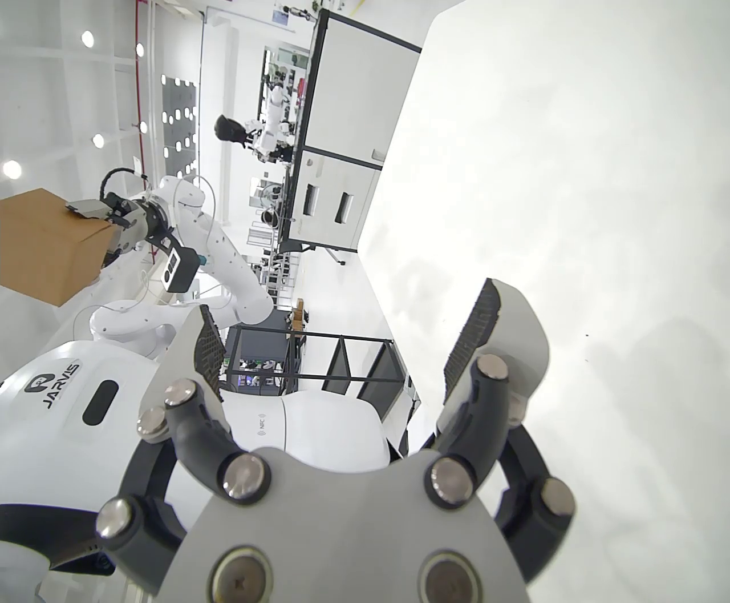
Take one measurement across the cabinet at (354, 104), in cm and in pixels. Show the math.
Physical size ≈ 71.8 cm
Opposite edges: (323, 246), (371, 27)
Size in the image = √((371 − 323)² + (246 − 27)²) = 224 px
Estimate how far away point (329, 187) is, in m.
0.989
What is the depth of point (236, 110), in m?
5.821
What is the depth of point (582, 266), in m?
0.236
